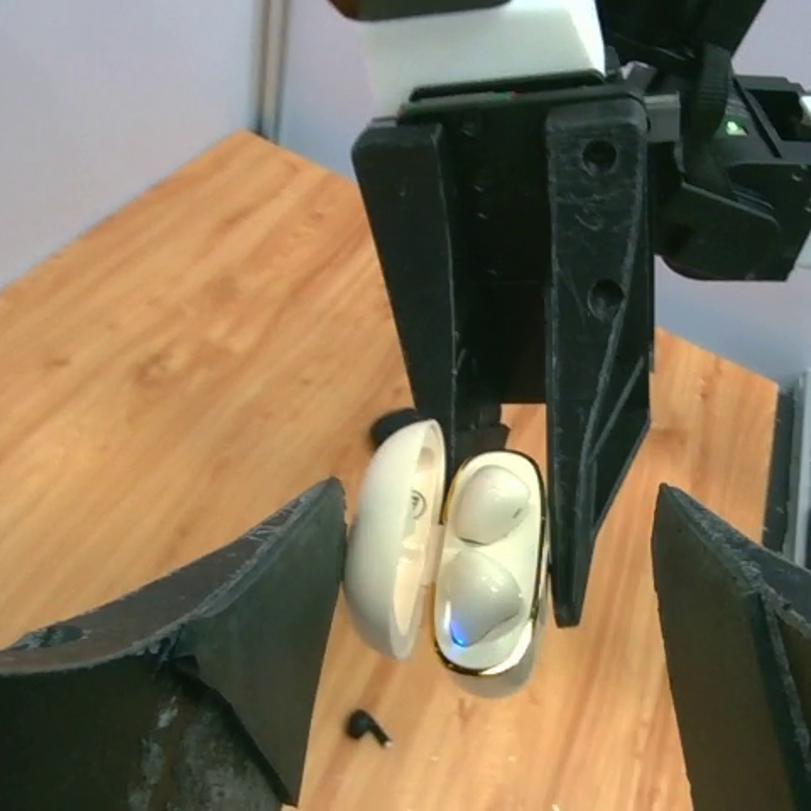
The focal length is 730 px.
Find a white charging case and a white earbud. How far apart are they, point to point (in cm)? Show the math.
White charging case: at (404, 544), depth: about 14.5 cm
White earbud: at (494, 502), depth: about 15.5 cm
Offset in the image plane: about 1.9 cm
Depth offset = 15.5 - 14.5 = 1.0 cm
Distance = sqrt(offset in the image plane^2 + depth offset^2) = sqrt(1.9^2 + 1.0^2) = 2.1 cm
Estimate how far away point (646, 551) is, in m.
0.645
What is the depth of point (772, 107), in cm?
28.9
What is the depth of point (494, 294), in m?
0.205
